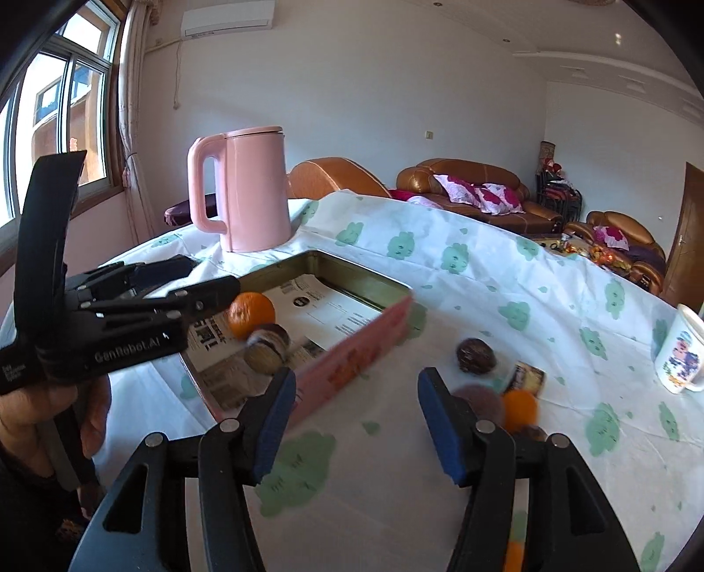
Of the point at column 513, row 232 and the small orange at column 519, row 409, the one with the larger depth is the point at column 513, row 232.
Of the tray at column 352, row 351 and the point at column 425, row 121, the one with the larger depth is the point at column 425, row 121.
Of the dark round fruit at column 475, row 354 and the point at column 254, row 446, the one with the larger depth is the dark round fruit at column 475, row 354.
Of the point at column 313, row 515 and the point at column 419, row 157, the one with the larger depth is the point at column 419, row 157.
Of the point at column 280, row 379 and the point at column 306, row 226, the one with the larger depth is the point at column 306, row 226.
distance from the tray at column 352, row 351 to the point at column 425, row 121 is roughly 3078 millimetres
